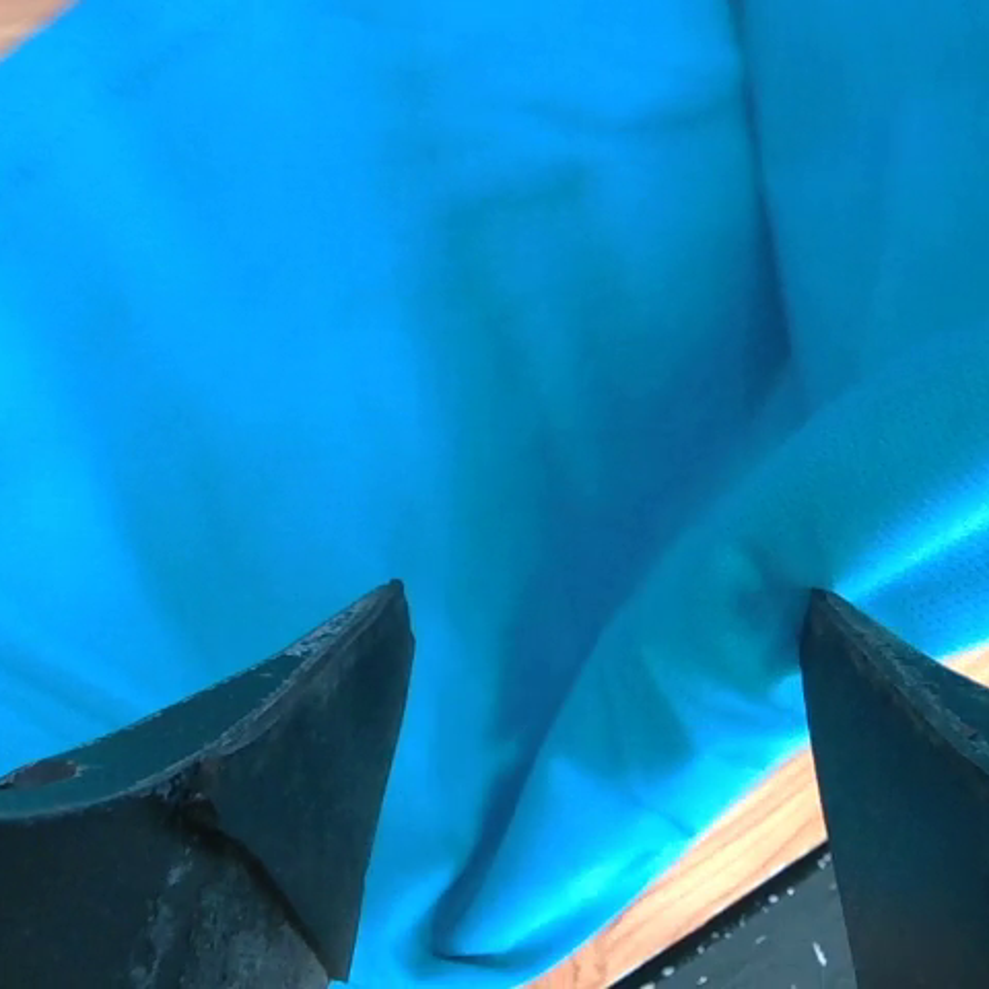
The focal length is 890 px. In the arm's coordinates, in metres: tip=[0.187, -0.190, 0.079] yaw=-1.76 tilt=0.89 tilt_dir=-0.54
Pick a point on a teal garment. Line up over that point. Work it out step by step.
Teal garment: at (625, 318)
Going straight down, the gripper lands at: (495, 556)
Error right in the image ≈ 0.032 m
Error up in the image ≈ 0.057 m
Image right, in the arm's axes = (cos(yaw), sin(yaw)) = (cos(-1.76), sin(-1.76)) = (-0.188, -0.982)
Image up, in the arm's axes = (-sin(yaw), cos(yaw)) = (0.982, -0.188)
Move = error right * image right + error up * image up = 0.032 * (-0.188, -0.982) + 0.057 * (0.982, -0.188) = (0.050, -0.042) m
New position = tip + move = (0.187, -0.190) + (0.050, -0.042) = (0.237, -0.232) m
Distance to move = sqrt(0.050^2 + (-0.042)^2) = 0.065 m
Already lined up (within 0.02 m)? 0.065 >= 0.02, so no
